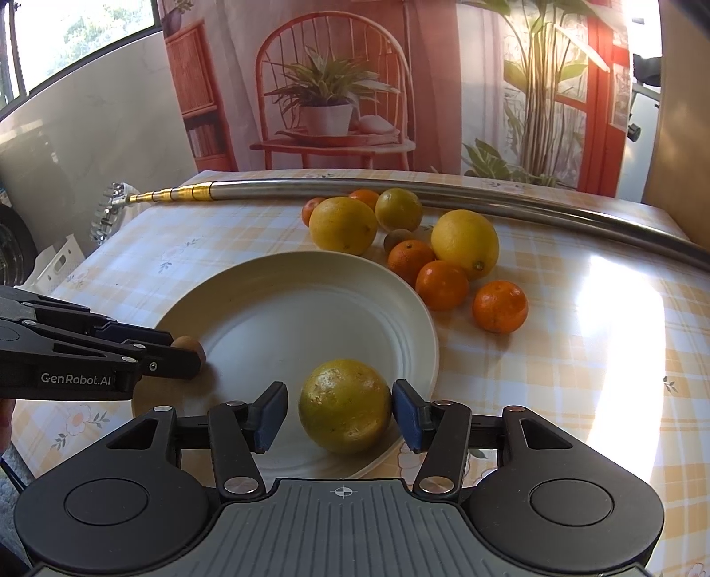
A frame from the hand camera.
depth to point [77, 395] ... 98 millimetres
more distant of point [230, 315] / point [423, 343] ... Point [230, 315]
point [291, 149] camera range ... 830 millimetres
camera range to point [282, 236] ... 350 millimetres
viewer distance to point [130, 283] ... 328 millimetres
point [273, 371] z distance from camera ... 213 millimetres
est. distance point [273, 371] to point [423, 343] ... 98 millimetres
